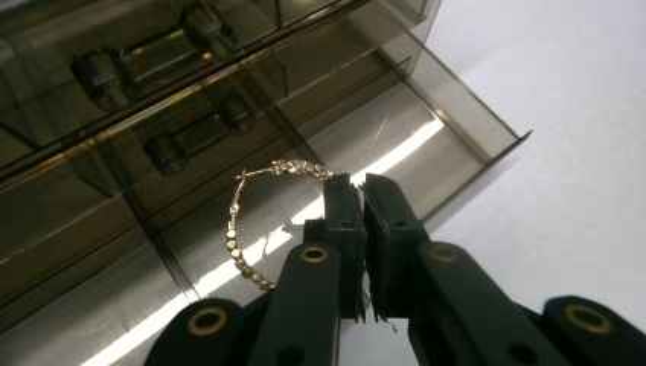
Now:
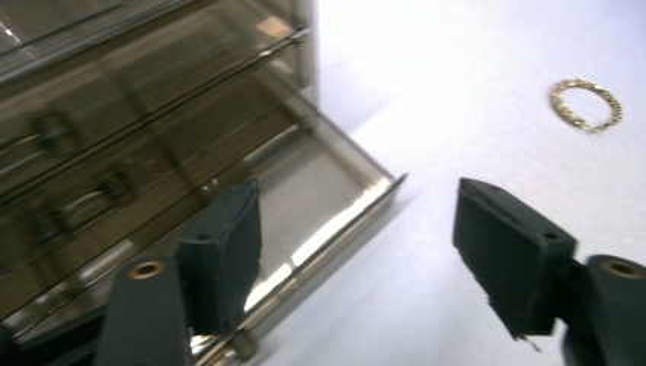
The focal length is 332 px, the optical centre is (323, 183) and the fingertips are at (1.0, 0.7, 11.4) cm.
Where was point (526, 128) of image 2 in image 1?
[636, 95]
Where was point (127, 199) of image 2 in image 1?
[244, 126]
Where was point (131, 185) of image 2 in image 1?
[252, 111]
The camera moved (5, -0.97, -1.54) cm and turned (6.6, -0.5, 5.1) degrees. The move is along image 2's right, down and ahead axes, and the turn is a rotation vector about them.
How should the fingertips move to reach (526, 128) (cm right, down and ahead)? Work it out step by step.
Match in image 1: (636, 95)
Lens distortion: small
Without the rotation = (636, 95) rotated by (-6.6, 0.5, -5.1) degrees = (625, 108)
Shift in x = 625 - 526 = 99 px
Pixels from centre = 625 - 323 = 302 px
Depth = (focal length · move right - pixels from centre · move ahead) / shift = (332 · 5 - 302 · (-1.54)) / 99 = (1660 - (-465.08)) / 99 = 2125.08 / 99 = 21.5 cm
Right of the camera = (x - centre x) · depth / focal length = (526 - 323) · 21.5 / 332 = 13.1 cm
Down from the camera = (y - centre y) · depth / focal length = (128 - 183) · 21.5 / 332 = -3.6 cm
Offset = (right, down, depth) - fingertips = (13.1, -3.6, 21.5) - (1.0, 0.7, 11.4) = (12.1, -4.3, 10.1) cm
Would the fingertips close on that exact spot? no
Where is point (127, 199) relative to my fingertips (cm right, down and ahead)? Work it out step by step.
Match in image 1: (244, 126)
Lens distortion: small
Without the rotation = (244, 126) rotated by (-6.6, 0.5, -5.1) degrees = (245, 172)
Shift in x = 245 - 127 = 118 px
Pixels from centre = 245 - 323 = -78 px
Depth = (focal length · move right - pixels from centre · move ahead) / shift = (332 · 5 - (-78) · (-1.54)) / 118 = (1660 - 120.12) / 118 = 1539.88 / 118 = 13.0 cm
Right of the camera = (x - centre x) · depth / focal length = (127 - 323) · 13.0 / 332 = -7.7 cm
Down from the camera = (y - centre y) · depth / focal length = (199 - 183) · 13.0 / 332 = 0.6 cm
Offset = (right, down, depth) - fingertips = (-7.7, 0.6, 13.0) - (1.0, 0.7, 11.4) = (-8.7, -0.1, 1.6) cm
Would the fingertips close on that exact spot? no
